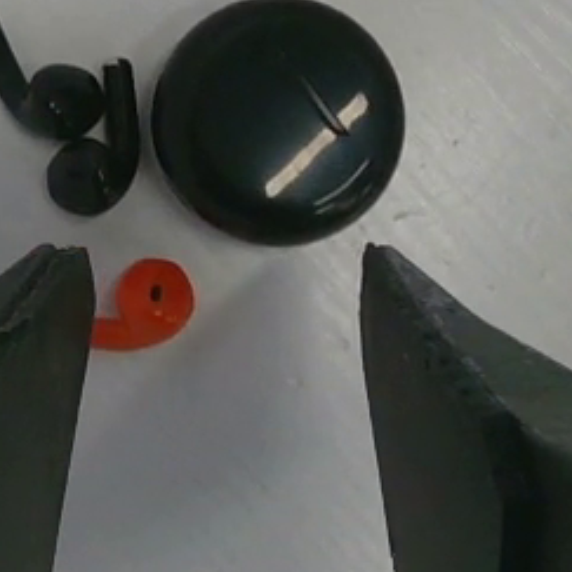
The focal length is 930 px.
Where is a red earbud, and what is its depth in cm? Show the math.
Position in the image: (154, 297)
Opposite edges: (124, 350), (176, 263)
Size in the image = sqrt((176 - 124)^2 + (350 - 263)^2) = 101 px
Physical size ≈ 2.0 cm
Distance from the camera = focal length * physical size / size in the image = 930 * 2.0 / 101 = 18.4 cm
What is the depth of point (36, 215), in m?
0.188
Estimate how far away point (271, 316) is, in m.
0.188
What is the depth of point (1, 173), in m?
0.188
